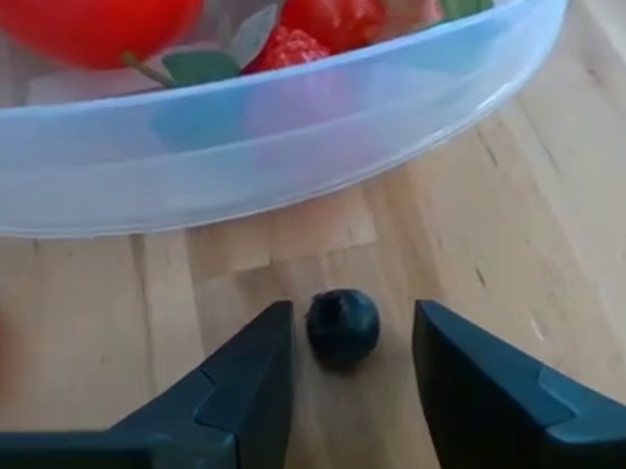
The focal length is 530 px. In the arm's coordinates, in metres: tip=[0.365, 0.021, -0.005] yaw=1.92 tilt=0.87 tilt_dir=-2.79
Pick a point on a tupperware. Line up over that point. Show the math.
Tupperware: pixel (267, 133)
Going straight down, the gripper lands at: (359, 323)
Error right in the picture: about -0.016 m
Error up in the picture: about 0.017 m
Picture right, in the arm's axes = (cos(yaw), sin(yaw)) = (cos(1.92), sin(1.92)) = (-0.342, 0.940)
Picture up, in the arm's axes = (-sin(yaw), cos(yaw)) = (-0.940, -0.342)
Move = error right * picture right + error up * picture up = -0.016 * (-0.342, 0.940) + 0.017 * (-0.940, -0.342) = (-0.011, -0.021) m
New position = tip + move = (0.365, 0.021) + (-0.011, -0.021) = (0.354, 0.000) m
Distance to move = sqrt((-0.011)^2 + (-0.021)^2) = 0.024 m
Lined up already (within 0.02 m)? 0.024 >= 0.02, so no
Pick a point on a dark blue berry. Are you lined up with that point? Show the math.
Dark blue berry: pixel (343, 329)
Going straight down, the gripper lands at: (359, 323)
Error right in the picture: about -0.003 m
Error up in the picture: about -0.002 m
Picture right, in the arm's axes = (cos(yaw), sin(yaw)) = (cos(1.92), sin(1.92)) = (-0.342, 0.940)
Picture up, in the arm's axes = (-sin(yaw), cos(yaw)) = (-0.940, -0.342)
Move = error right * picture right + error up * picture up = -0.003 * (-0.342, 0.940) + (-0.002) * (-0.940, -0.342) = (0.003, -0.002) m
New position = tip + move = (0.365, 0.021) + (0.003, -0.002) = (0.368, 0.019) m
Distance to move = sqrt(0.003^2 + (-0.002)^2) = 0.004 m
Lined up (within 0.02 m)? 0.004 < 0.02, so yes
